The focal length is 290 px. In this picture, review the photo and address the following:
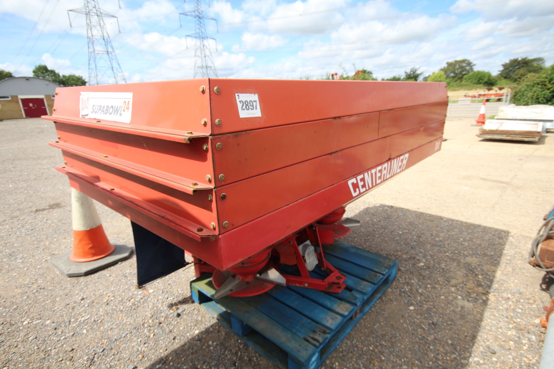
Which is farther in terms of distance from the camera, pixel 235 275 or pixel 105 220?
pixel 105 220

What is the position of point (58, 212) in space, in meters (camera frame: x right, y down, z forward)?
(-3.82, 0.49, 4.96)

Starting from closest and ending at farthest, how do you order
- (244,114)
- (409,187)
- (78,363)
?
1. (244,114)
2. (78,363)
3. (409,187)

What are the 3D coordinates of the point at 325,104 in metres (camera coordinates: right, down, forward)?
(0.29, -0.48, 1.73)

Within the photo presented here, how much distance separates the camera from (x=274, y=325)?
210 centimetres

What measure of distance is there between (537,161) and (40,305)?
10208mm

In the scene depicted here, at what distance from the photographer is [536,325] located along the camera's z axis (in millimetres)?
2409

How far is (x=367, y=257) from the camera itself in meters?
3.06

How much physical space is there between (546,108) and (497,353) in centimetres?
1214

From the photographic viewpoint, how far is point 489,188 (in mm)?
5710

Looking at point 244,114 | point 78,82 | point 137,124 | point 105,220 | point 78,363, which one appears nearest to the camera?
point 244,114

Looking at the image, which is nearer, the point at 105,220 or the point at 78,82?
the point at 105,220

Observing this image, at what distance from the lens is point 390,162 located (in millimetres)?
2540

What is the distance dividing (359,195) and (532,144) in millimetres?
10506

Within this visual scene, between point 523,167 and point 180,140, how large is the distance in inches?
338

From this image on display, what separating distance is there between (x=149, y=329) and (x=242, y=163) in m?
1.99

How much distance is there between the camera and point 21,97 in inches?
983

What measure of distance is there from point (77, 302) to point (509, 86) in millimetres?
27826

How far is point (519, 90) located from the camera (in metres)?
14.5

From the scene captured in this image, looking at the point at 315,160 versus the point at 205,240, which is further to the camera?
the point at 315,160

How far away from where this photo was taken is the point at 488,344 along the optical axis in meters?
2.23

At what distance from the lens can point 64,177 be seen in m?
7.12

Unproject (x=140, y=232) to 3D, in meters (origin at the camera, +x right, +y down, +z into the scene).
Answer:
(-1.14, 0.40, 2.38)
